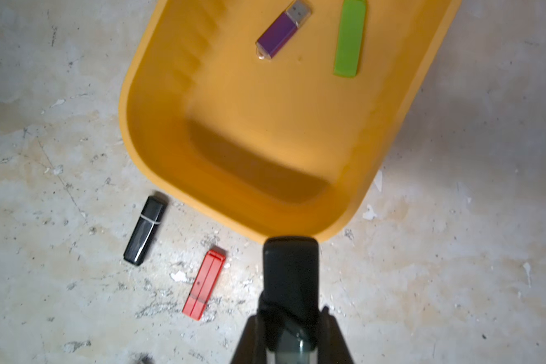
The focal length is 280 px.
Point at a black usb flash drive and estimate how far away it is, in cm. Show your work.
Position in the image: (290, 273)
Opposite edges: (258, 312), (318, 312)
Apparent size = 318 − 258 = 60 px
True size ≈ 1.8 cm
Depth = focal length × true size ÷ apparent size = 280 × 1.8 ÷ 60 = 8.4 cm
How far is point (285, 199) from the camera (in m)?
0.233
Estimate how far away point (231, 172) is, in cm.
23.6
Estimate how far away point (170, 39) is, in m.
0.184
